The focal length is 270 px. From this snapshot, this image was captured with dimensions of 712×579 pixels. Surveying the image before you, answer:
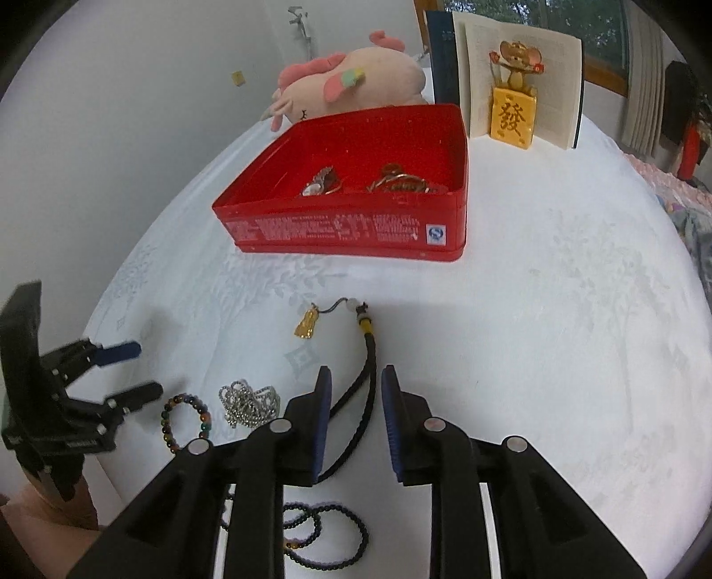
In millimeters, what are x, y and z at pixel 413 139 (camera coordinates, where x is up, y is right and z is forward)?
(237, 85, 339)

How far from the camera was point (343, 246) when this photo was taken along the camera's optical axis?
24.0cm

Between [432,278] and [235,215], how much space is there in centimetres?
19.7

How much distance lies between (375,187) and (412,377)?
0.218 meters

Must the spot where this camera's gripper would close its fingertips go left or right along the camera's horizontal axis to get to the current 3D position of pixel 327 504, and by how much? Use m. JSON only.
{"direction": "left", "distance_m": 0.018}

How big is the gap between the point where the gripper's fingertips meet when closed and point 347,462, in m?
0.067

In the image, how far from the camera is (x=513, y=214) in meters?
0.232

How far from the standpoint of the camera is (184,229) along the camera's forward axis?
0.396 meters

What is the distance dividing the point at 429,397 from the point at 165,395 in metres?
0.243

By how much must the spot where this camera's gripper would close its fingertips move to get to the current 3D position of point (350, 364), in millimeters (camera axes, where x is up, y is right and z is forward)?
(-6, -4, 61)

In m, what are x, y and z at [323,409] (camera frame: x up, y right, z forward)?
(-0.037, -0.011, 0.091)

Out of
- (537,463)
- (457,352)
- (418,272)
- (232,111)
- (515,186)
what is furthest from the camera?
(232,111)

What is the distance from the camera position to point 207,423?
184mm

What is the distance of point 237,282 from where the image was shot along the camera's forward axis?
0.270 metres

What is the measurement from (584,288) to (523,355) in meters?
0.091

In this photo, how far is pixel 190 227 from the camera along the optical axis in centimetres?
39.0

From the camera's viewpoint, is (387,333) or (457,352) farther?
(387,333)

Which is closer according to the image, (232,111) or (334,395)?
(334,395)

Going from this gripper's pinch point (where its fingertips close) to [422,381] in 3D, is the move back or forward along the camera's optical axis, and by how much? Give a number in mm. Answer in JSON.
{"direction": "forward", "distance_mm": 40}

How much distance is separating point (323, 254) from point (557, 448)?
25.2 cm

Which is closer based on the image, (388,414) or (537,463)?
(537,463)

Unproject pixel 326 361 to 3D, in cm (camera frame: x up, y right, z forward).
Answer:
(-4.2, -2.1, 19.6)

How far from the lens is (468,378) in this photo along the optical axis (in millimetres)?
162

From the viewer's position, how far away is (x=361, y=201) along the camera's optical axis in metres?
0.193

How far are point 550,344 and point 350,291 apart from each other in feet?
0.535

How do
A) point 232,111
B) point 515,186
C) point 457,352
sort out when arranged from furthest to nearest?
point 232,111 → point 515,186 → point 457,352

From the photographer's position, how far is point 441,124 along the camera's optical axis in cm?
30.2
